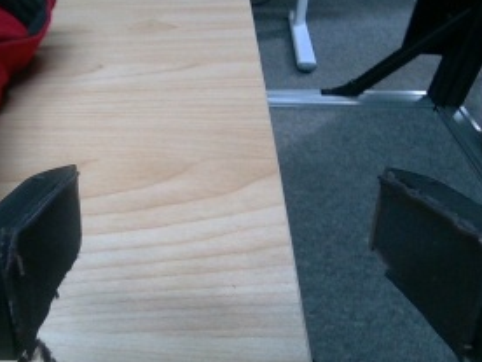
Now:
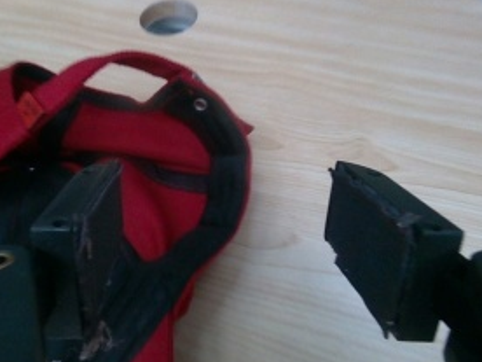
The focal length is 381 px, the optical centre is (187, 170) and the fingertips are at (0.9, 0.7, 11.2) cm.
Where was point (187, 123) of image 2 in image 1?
[3, 4]
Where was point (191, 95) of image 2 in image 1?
out of view
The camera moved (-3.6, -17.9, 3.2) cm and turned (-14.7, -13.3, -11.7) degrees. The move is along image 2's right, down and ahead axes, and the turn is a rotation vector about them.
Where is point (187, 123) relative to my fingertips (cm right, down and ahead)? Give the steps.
Same point in image 1: (3, 4)
Lens distortion: small
Corrected for the turn = (3, 4) rotated by (14.7, 13.3, 11.7) degrees = (131, -141)
Disparity in y = -141 − 123 = -264 px
Pixels from centre = -141 − 170 = -311 px
Depth = (focal length × move down − pixels from centre × move ahead) / disparity = (381 × (-17.9) − (-311) × 3.2) / (-264) = (-6819.9 − (-995.2)) / (-264) = -5824.7 / (-264) = 22.1 cm
Right of the camera = (x − centre x) × depth / focal length = (187 − 187) × 22.1 / 381 = 0.0 cm
Down from the camera = (y − centre y) × depth / focal length = (123 − 170) × 22.1 / 381 = -2.7 cm
Offset = (right, down, depth) − fingertips = (0.0, -2.7, 22.1) − (0.9, 0.7, 11.2) = (-0.9, -3.4, 10.9) cm
Would closing now pinch that exact spot? no
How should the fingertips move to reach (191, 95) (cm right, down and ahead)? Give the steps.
Same point in image 1: out of view, so can't triangulate
Estimated depth ≈ 21.2 cm
Right of the camera = (x − centre x) × depth / focal length = (191 − 187) × 21.2 / 381 = 0.2 cm
Down from the camera = (y − centre y) × depth / focal length = (95 − 170) × 21.2 / 381 = -4.2 cm
Offset = (right, down, depth) − fingertips = (0.2, -4.2, 21.2) − (0.9, 0.7, 11.2) = (-0.7, -4.9, 10.0) cm
Would closing now pinch that exact spot? no
